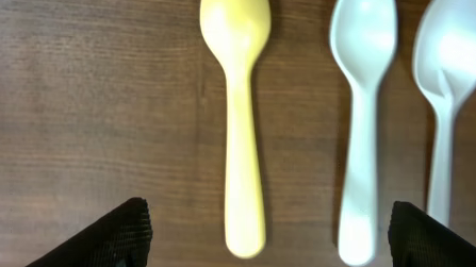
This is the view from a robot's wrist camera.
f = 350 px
[request] in gripper frame, up/down to the white spoon near [363, 32]?
A) down 0.03 meters
B) up 0.03 meters
[reply] B
[request] Checking: how far is the white spoon near [363, 32] from my camera right now?
A) 0.36 meters
B) 0.17 meters
[reply] B
[request] The white spoon near [363, 32], left of the hand or right of it?
A) left
B) right
[reply] B
